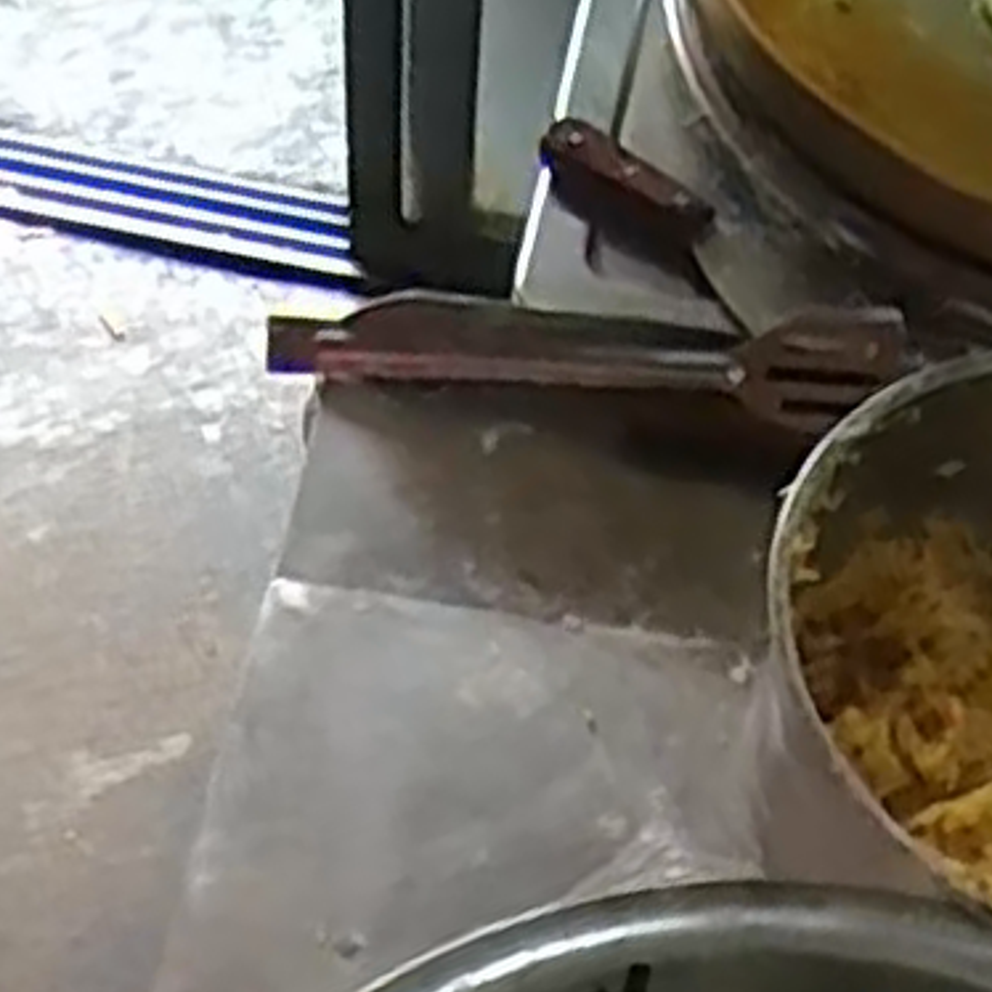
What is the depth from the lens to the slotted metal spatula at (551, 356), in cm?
67.3
